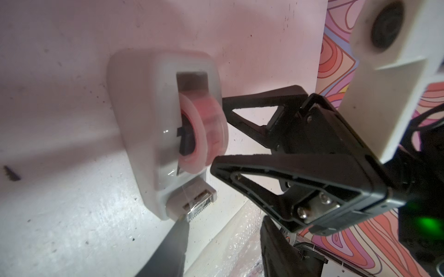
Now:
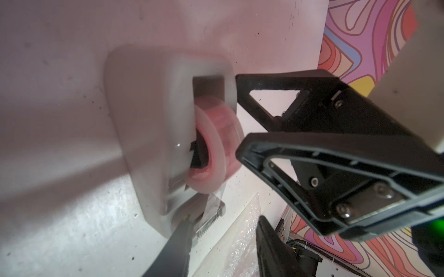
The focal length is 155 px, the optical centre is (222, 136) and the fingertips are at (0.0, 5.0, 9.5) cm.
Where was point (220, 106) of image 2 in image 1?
[206, 98]
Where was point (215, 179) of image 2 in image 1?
[200, 161]
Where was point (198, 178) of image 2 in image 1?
[186, 161]
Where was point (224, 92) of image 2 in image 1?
[208, 86]
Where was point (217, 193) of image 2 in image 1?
[206, 178]
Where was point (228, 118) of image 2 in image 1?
[213, 109]
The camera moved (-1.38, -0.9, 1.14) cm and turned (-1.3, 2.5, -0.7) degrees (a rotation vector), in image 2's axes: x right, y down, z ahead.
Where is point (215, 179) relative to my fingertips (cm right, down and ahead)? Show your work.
Match in image 1: (200, 161)
Lens distortion: small
Corrected for the turn = (200, 161) rotated by (1.3, -2.5, 0.7) degrees = (193, 157)
Parallax in x = 193 − 215 = -22 px
Pixels from centre = 193 − 222 = -29 px
Depth = (focal length × move right − pixels from centre × move ahead) ÷ parallax = (155 × (-1.38) − (-29) × 1.14) ÷ (-22) = (-213.9 − (-33.06)) ÷ (-22) = -180.84 ÷ (-22) = 8.2 cm
Right of the camera = (x − centre x) × depth ÷ focal length = (215 − 222) × 8.2 ÷ 155 = -0.4 cm
Down from the camera = (y − centre y) × depth ÷ focal length = (179 − 136) × 8.2 ÷ 155 = 2.3 cm
Offset = (right, down, depth) − fingertips = (-0.4, 2.3, 8.2) − (0.0, 5.0, 9.5) = (-0.4, -2.7, -1.3) cm
Between the fingers? no
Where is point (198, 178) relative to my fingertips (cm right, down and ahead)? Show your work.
Match in image 1: (186, 161)
Lens distortion: small
Corrected for the turn = (186, 161) rotated by (1.3, -2.5, 0.7) degrees = (179, 157)
Parallax in y = 157 − 178 = -21 px
Pixels from centre = 157 − 136 = 21 px
Depth = (focal length × move down − pixels from centre × move ahead) ÷ parallax = (155 × (-0.9) − 21 × 1.14) ÷ (-21) = (-139.5 − 23.94) ÷ (-21) = -163.44 ÷ (-21) = 7.8 cm
Right of the camera = (x − centre x) × depth ÷ focal length = (198 − 222) × 7.8 ÷ 155 = -1.2 cm
Down from the camera = (y − centre y) × depth ÷ focal length = (178 − 136) × 7.8 ÷ 155 = 2.1 cm
Offset = (right, down, depth) − fingertips = (-1.2, 2.1, 7.8) − (0.0, 5.0, 9.5) = (-1.2, -2.9, -1.7) cm
Between the fingers? no
